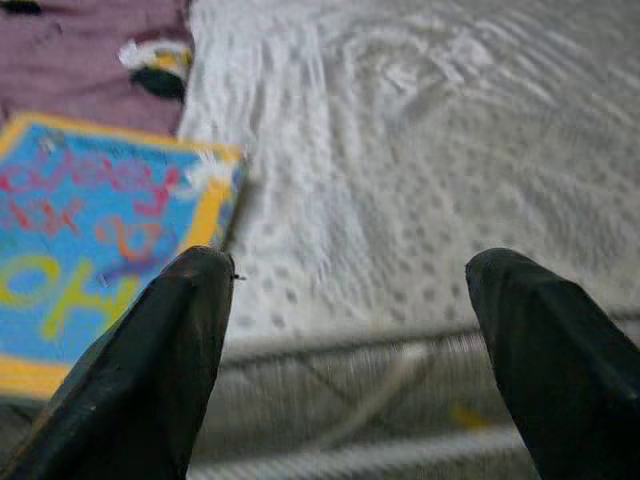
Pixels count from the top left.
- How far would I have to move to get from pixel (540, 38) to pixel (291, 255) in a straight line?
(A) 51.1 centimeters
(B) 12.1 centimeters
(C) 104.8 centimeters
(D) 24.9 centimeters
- A
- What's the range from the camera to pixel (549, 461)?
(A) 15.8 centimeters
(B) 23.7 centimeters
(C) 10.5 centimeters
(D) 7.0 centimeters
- D
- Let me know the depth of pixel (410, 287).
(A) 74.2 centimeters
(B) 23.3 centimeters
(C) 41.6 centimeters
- B
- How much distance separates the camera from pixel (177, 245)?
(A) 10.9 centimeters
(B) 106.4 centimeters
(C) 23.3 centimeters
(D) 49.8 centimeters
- C
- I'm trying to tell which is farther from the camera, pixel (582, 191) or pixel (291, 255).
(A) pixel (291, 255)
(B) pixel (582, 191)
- B
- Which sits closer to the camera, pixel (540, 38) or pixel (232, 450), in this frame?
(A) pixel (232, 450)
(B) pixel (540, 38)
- A
